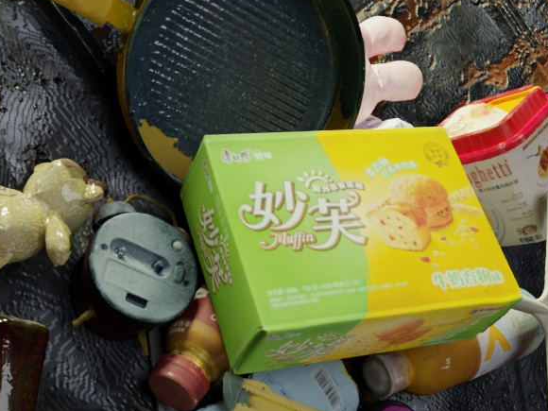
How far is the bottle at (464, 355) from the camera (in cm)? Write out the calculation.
Endpoints: (365, 388), (543, 329)
Actual size ≈ 16.6 cm
Size in pixels = √((543 − 365)² + (388 − 329)²) = 188 px
Focal length ≈ 870 px
Depth = focal length × actual size ÷ size in pixels = 870 × 16.6 ÷ 188 = 76.8 cm
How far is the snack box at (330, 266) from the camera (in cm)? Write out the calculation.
Endpoints: (196, 251), (502, 251)
Actual size ≈ 22.2 cm
Size in pixels = 502 − 196 = 306 px
Depth = focal length × actual size ÷ size in pixels = 870 × 22.2 ÷ 306 = 63.1 cm
